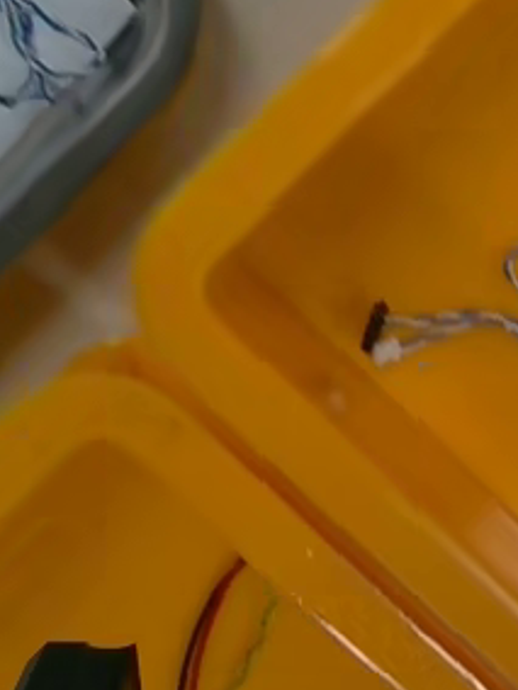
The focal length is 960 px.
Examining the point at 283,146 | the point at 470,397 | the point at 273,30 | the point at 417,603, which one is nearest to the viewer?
the point at 283,146

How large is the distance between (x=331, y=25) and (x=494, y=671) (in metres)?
0.166

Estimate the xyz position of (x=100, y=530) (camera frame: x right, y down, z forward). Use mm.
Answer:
(-43, 51, 282)

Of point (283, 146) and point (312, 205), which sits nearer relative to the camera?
point (283, 146)

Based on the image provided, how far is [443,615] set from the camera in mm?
219

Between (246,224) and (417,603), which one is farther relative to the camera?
(417,603)

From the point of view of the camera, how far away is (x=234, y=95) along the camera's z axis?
0.843 feet

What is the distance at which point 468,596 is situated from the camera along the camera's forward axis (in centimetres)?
21.8

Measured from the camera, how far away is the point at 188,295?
0.201 meters

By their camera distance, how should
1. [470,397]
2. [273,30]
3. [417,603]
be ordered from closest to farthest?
1. [417,603]
2. [273,30]
3. [470,397]

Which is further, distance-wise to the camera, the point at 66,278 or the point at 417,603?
the point at 66,278

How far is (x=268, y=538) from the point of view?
21.4 centimetres

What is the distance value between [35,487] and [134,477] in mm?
69

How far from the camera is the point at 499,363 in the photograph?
27.1 centimetres

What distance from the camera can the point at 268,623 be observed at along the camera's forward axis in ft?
0.945

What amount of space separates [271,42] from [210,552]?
0.470ft

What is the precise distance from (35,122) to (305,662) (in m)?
0.170

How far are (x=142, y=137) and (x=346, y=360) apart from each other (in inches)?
3.26

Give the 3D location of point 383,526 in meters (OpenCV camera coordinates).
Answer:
(0.027, 0.039, 0.214)

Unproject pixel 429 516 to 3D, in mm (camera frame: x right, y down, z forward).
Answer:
(38, 37, 216)

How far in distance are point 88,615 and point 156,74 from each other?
0.505 ft

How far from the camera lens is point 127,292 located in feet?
0.884

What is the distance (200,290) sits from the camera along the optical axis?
0.201 m
